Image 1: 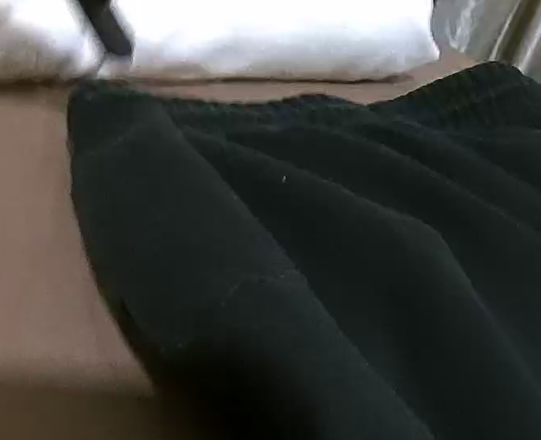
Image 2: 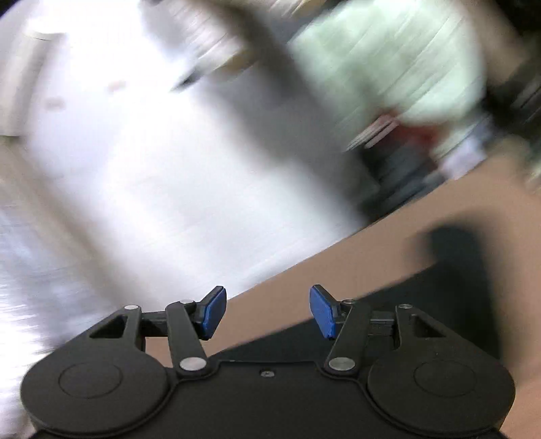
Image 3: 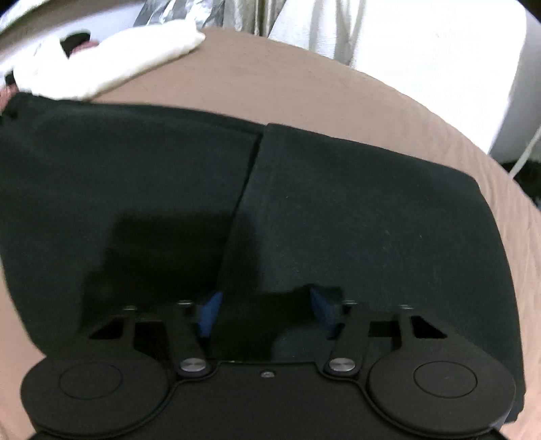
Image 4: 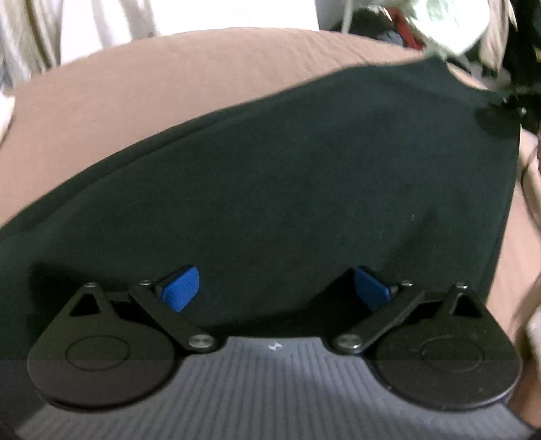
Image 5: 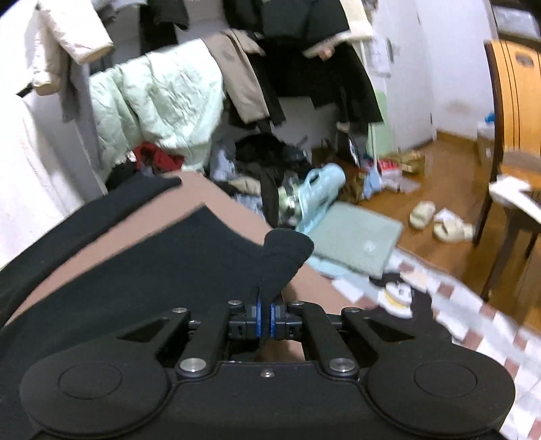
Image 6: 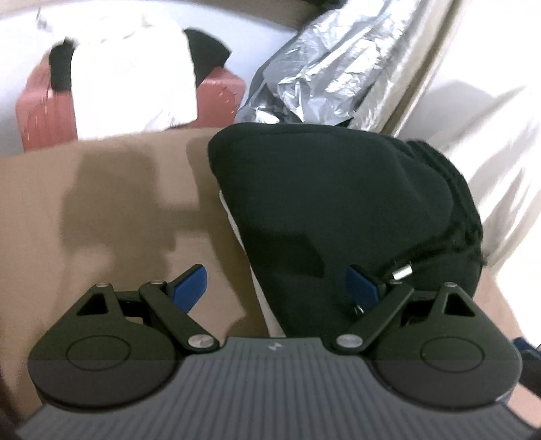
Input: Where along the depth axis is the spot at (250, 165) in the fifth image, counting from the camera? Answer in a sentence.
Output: The depth is 110.0 cm.
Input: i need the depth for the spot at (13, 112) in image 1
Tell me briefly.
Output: Roughly 29.0 cm from the viewpoint.
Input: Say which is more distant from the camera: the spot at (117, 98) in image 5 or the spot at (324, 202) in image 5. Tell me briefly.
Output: Looks like the spot at (324, 202) in image 5.
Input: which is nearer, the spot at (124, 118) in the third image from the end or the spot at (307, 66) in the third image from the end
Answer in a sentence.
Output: It's the spot at (124, 118) in the third image from the end.
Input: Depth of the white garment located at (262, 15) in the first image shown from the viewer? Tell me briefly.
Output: Somewhere near 39.4 cm.
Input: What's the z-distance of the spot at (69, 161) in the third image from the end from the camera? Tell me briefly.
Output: Estimated at 22.8 cm.
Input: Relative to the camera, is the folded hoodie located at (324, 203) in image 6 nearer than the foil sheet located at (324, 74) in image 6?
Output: Yes.
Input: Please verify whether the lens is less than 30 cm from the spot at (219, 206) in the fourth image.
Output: Yes.
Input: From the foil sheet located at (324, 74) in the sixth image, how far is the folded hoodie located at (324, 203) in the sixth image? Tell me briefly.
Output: About 72.1 cm, straight-line.
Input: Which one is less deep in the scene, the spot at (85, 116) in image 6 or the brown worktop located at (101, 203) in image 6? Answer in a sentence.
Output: Pretty sure it's the brown worktop located at (101, 203) in image 6.
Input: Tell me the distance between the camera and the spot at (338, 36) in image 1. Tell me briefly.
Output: Depth: 41.9 cm.
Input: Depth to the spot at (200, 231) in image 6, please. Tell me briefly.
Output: About 25.6 cm from the camera.
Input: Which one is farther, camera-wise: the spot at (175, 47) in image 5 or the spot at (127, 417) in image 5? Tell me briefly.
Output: Looks like the spot at (175, 47) in image 5.
